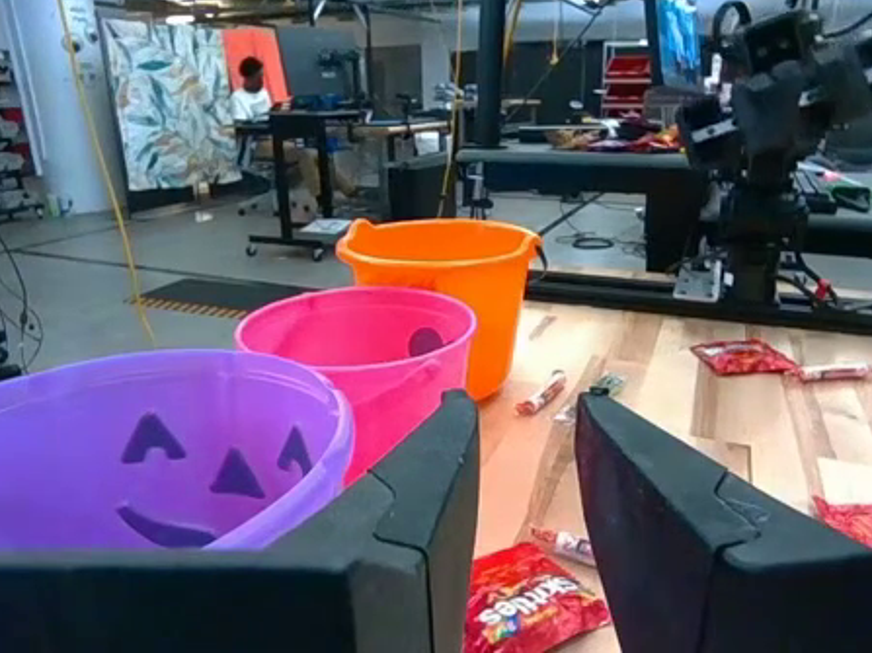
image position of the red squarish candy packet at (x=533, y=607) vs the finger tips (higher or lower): lower
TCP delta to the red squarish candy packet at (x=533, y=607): right 19 mm, down 183 mm, forward 139 mm
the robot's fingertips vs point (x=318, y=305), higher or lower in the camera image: lower
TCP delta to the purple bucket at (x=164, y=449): left 157 mm, down 110 mm, forward 161 mm
